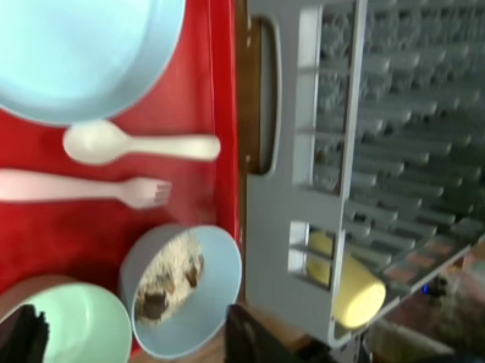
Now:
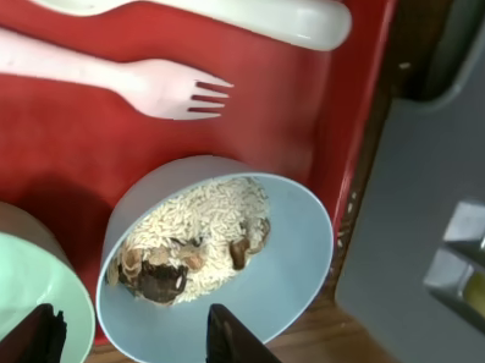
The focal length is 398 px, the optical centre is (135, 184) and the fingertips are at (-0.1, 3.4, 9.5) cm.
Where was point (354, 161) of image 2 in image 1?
[237, 212]
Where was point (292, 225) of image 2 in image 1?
[216, 254]
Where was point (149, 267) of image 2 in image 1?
[148, 296]
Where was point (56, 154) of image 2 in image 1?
[85, 240]
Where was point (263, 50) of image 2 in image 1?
[183, 165]
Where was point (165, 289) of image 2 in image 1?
[160, 308]
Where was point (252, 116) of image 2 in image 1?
[182, 199]
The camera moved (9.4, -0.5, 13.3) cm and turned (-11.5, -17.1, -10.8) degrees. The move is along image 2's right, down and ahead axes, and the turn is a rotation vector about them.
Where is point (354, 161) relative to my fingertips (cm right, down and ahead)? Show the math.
Match in image 1: (237, 212)
Lens distortion: small, but the parallax is too slight for a reliable depth
Depth by eye ≈ 21.4 cm
Right of the camera = (x − centre x) × depth / focal length = (354 − 135) × 21.4 / 398 = 11.8 cm
Down from the camera = (y − centre y) × depth / focal length = (161 − 184) × 21.4 / 398 = -1.2 cm
From the fingertips = (right, down, depth) − fingertips = (11.8, -1.2, 21.4) − (-0.1, 3.4, 9.5) = (11.9, -4.6, 11.9) cm
Between the fingers? no
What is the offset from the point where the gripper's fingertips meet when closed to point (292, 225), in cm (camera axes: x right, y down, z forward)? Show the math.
Match in image 1: (216, 254)
Lens distortion: small
With the camera's turn undone = (216, 254) rotated by (11.5, 17.1, 10.8) degrees = (340, 204)
Shift in x = 340 − 292 = 48 px
Pixels from centre = 340 − 135 = 205 px
Depth = (focal length × move right − pixels from centre × move ahead) / shift = (398 × 9.4 − 205 × 13.3) / 48 = (3741.2 − 2726.5) / 48 = 1014.7 / 48 = 21.1 cm
Right of the camera = (x − centre x) × depth / focal length = (292 − 135) × 21.1 / 398 = 8.3 cm
Down from the camera = (y − centre y) × depth / focal length = (225 − 184) × 21.1 / 398 = 2.2 cm
From the fingertips = (right, down, depth) − fingertips = (8.3, 2.2, 21.1) − (-0.1, 3.4, 9.5) = (8.4, -1.2, 11.6) cm
Between the fingers? no
